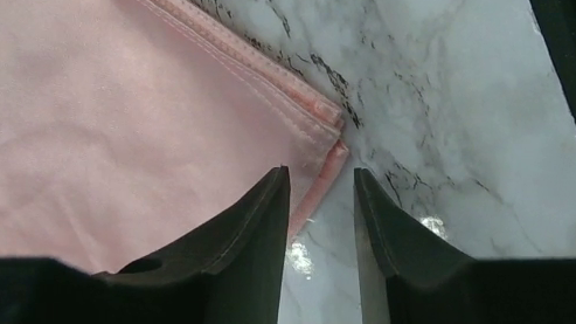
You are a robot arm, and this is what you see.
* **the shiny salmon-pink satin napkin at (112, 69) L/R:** Left.
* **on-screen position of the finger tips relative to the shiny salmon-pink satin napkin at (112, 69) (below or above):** Below.
